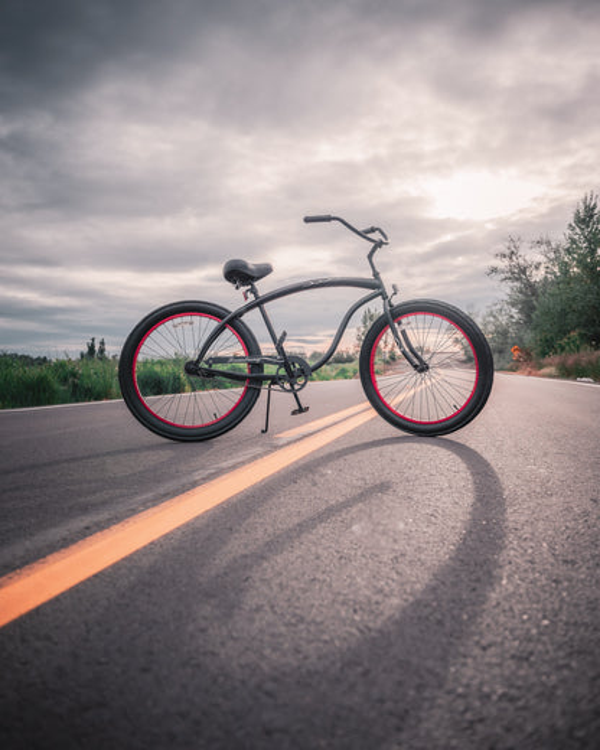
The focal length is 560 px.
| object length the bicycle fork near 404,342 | 0.4 m |
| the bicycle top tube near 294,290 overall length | 0.9 m |
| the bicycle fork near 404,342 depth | 2.6 m |
